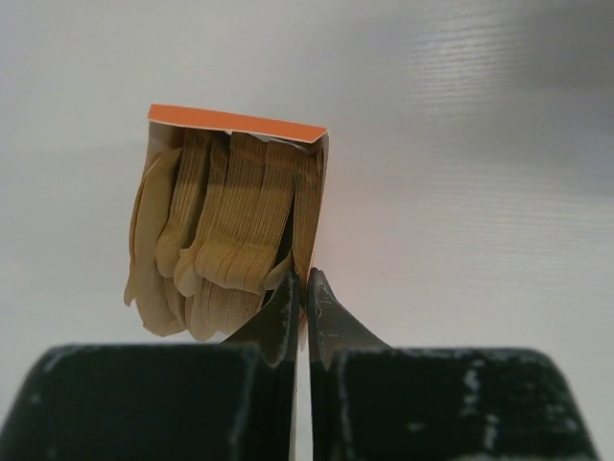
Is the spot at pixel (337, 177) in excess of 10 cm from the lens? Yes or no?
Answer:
yes
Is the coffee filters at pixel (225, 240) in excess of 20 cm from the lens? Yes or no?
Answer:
no
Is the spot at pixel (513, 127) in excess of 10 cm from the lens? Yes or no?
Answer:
yes
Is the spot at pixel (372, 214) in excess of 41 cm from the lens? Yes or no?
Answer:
no
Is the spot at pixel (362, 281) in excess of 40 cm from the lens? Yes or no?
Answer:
no
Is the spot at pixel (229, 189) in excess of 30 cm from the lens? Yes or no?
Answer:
no
